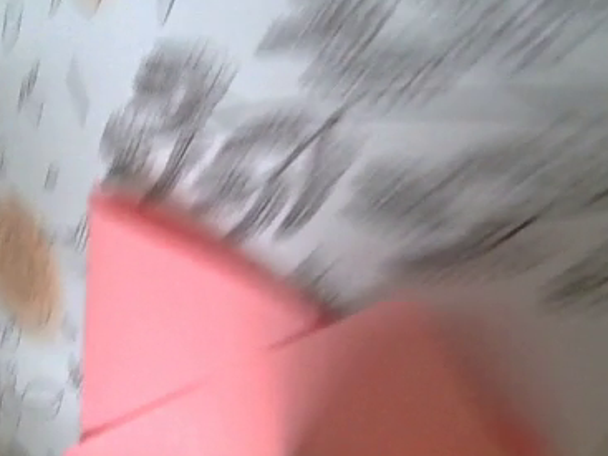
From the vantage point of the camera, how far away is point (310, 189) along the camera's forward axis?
7.9 centimetres

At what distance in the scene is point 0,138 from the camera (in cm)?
12.6

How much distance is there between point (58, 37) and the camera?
10.6 cm

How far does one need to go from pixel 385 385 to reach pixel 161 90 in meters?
0.051

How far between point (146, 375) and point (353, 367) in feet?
0.149

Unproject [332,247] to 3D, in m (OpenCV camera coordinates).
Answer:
(0.003, 0.002, 0.079)

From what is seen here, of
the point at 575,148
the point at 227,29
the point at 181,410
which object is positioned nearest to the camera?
the point at 575,148

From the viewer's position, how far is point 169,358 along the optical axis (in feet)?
0.338

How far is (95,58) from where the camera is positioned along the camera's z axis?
101 millimetres

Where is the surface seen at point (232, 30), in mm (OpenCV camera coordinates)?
(-9, -24, 81)

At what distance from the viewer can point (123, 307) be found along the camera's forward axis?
10.8 cm

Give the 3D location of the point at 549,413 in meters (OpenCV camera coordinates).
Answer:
(0.025, 0.019, 0.065)

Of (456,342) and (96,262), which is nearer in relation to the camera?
(456,342)

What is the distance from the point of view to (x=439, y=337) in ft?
0.234

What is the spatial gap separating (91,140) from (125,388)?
0.145ft

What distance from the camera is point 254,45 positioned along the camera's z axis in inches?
3.14

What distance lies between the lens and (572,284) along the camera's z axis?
0.061 meters

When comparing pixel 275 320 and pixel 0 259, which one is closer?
pixel 275 320

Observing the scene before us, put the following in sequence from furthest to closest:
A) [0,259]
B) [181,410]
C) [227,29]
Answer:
[0,259]
[181,410]
[227,29]

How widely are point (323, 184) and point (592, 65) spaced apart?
0.103 ft

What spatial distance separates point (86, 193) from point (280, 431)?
5.3 centimetres
